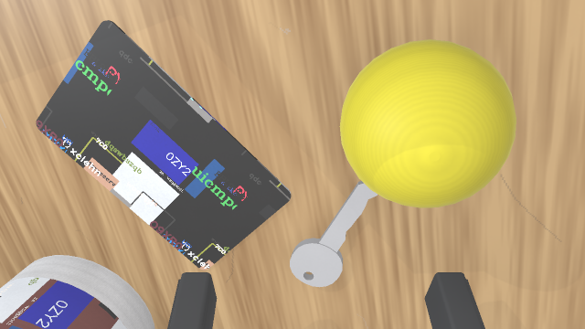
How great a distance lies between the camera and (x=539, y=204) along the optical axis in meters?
0.130

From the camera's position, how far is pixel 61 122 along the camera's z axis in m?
0.149

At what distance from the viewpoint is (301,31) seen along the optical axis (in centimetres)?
12.2

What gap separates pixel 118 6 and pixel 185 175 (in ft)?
0.197

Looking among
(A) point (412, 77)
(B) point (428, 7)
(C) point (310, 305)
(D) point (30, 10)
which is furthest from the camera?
(C) point (310, 305)

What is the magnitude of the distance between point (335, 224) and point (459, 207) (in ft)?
0.138

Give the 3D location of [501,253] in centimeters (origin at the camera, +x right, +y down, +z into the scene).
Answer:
(7.2, 3.1, 14.0)

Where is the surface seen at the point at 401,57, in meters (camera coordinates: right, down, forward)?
(0.025, -0.025, 0.092)

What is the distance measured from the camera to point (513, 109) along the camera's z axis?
0.301ft

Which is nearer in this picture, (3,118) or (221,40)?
(221,40)

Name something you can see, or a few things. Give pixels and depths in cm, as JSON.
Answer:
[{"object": "ball", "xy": [428, 123], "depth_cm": 8.5}, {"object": "key", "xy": [327, 247], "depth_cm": 14.7}, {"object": "card", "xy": [159, 149], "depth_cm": 14.6}]

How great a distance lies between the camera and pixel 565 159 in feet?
0.405

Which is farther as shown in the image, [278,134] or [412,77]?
[278,134]

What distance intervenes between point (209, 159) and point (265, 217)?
29mm

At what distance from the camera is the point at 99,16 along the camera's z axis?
13.1 cm

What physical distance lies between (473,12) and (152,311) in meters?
0.171

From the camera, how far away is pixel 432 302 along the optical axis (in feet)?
0.420

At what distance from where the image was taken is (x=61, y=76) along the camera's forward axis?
14.2 centimetres
